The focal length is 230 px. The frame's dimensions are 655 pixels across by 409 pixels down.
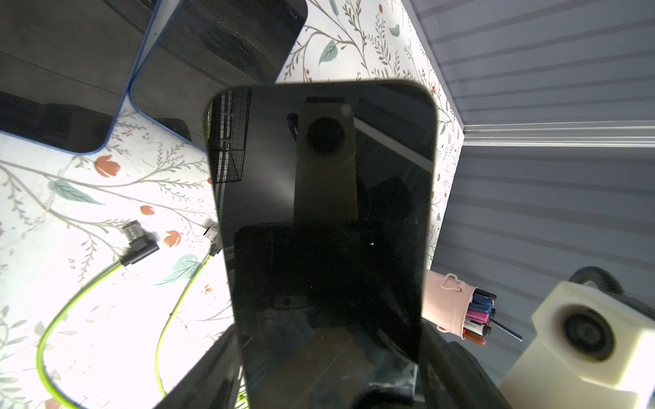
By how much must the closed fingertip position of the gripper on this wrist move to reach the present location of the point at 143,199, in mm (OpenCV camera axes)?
(-118, -53, 52)

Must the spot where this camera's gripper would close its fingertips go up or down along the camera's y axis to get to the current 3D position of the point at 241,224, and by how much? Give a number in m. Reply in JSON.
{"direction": "up", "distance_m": 0.044}

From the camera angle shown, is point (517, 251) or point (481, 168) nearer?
point (517, 251)

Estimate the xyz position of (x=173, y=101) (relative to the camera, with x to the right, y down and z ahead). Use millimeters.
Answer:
(-96, -61, 144)

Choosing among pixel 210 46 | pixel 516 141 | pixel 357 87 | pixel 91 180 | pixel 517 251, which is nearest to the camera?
pixel 357 87

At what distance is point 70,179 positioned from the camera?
0.405ft

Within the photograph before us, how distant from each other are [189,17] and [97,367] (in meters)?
0.214

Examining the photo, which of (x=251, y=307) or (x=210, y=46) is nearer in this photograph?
(x=251, y=307)

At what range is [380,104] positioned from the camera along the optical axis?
6.7 cm

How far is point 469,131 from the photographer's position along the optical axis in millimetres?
617

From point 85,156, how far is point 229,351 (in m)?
0.130

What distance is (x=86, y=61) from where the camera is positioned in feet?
0.379

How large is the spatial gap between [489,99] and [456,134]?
0.288ft

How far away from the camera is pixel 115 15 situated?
119 millimetres

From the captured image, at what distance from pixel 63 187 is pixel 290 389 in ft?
0.496

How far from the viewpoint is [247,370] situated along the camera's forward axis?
0.264 ft

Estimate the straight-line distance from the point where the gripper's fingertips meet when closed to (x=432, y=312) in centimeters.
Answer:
41.4

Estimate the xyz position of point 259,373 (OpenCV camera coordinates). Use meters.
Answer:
(-0.024, 0.056, 0.081)

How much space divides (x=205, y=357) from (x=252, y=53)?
0.600 ft

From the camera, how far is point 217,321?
0.197 metres

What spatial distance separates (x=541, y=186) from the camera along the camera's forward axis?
52.2cm

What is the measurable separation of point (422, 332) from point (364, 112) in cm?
7.5

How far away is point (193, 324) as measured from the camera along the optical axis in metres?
0.184

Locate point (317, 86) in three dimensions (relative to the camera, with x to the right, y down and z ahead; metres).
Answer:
(-0.003, -0.033, 0.068)

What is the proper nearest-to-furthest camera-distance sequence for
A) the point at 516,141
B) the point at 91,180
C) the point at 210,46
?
1. the point at 91,180
2. the point at 210,46
3. the point at 516,141

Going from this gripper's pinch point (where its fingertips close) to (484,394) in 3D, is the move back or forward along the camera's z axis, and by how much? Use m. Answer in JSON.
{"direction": "back", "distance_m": 0.034}

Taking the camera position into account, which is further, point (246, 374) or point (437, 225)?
point (437, 225)
